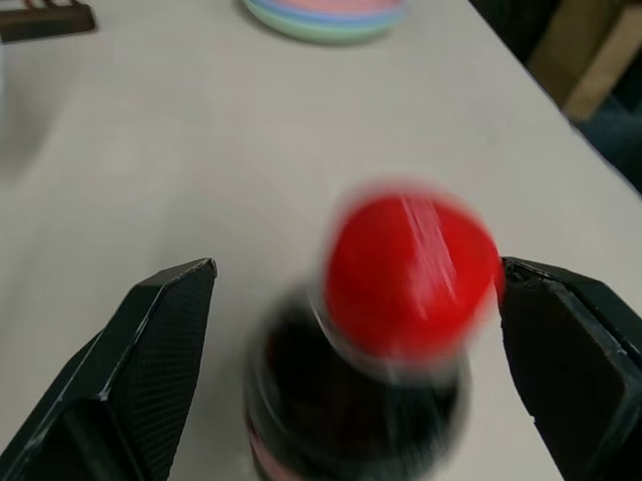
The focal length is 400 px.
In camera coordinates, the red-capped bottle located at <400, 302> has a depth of 69 mm.
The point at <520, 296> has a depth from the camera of 83 mm.
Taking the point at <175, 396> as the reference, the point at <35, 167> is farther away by 178 mm.
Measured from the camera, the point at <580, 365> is 67 mm away.
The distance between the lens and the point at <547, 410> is 76 mm.
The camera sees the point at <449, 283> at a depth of 76 mm.
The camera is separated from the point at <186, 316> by 82 mm.
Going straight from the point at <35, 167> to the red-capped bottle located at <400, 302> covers 275 mm.
